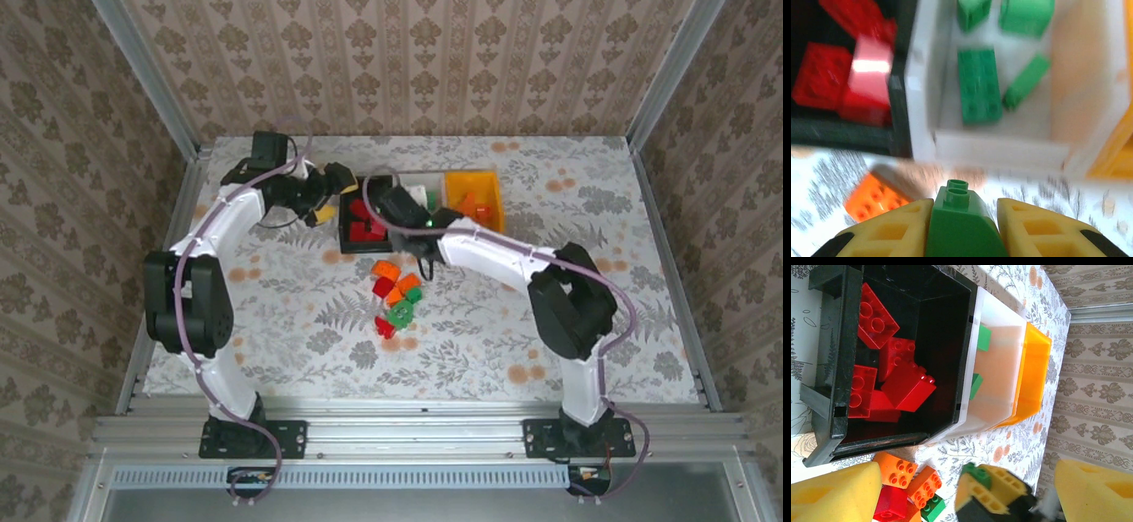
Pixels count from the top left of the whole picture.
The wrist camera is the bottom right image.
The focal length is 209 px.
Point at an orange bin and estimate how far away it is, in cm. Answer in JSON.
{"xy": [1034, 377], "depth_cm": 40.0}
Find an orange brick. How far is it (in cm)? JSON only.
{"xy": [898, 470], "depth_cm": 24.2}
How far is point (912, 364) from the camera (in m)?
0.215
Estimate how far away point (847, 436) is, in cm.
18.1
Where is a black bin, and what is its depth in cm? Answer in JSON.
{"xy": [828, 356], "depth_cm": 16.7}
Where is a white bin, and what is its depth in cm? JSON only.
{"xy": [1002, 372], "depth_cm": 31.4}
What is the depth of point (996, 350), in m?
0.317
